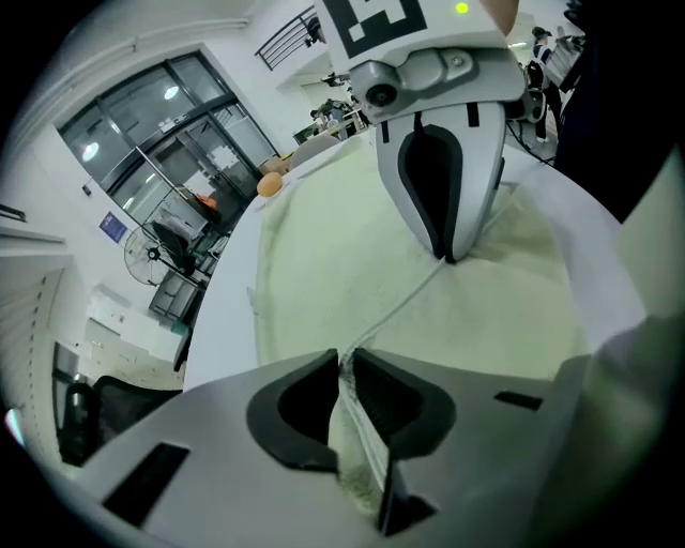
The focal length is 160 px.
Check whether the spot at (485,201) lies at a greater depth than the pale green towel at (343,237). Nope
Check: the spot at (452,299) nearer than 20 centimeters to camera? Yep
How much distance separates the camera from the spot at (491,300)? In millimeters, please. ~89 millimeters
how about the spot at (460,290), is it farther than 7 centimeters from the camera Yep
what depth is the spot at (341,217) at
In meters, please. ~0.217 meters
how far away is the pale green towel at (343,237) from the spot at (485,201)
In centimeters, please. ~14.8 centimeters
